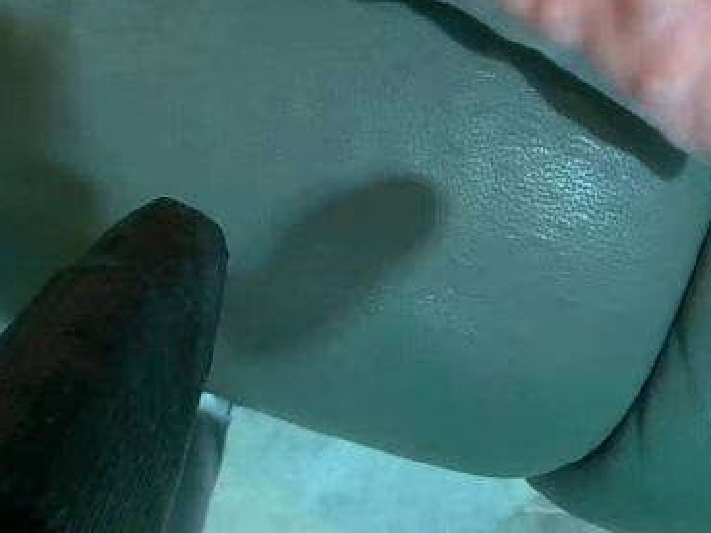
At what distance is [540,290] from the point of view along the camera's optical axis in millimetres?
218

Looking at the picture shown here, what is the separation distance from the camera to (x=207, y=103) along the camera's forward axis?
198 millimetres

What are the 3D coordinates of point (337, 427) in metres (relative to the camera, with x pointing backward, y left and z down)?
(-0.263, 0.005, 0.052)

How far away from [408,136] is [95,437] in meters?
0.148

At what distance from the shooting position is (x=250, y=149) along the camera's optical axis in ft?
0.662

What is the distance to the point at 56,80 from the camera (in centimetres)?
19.6

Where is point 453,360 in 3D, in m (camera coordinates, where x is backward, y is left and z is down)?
(-0.232, -0.029, 0.027)

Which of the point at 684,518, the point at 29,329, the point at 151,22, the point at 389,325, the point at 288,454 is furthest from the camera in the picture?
the point at 288,454

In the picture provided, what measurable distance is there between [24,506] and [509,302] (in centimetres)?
17.3

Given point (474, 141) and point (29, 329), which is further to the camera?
point (474, 141)

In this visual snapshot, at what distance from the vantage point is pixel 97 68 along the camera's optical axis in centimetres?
19.5

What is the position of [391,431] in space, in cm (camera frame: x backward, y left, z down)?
(-25.9, -1.2, 5.3)

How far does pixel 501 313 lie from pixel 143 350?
15.8 cm

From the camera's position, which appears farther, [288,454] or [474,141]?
[288,454]

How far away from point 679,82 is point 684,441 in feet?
0.432

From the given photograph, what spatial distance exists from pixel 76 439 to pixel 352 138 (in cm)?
14.7

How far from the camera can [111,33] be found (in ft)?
0.635

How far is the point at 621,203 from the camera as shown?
211mm

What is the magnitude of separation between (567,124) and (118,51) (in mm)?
117

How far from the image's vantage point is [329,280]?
0.218 m

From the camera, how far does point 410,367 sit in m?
0.236

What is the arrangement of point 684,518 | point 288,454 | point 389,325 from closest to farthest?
point 389,325, point 684,518, point 288,454
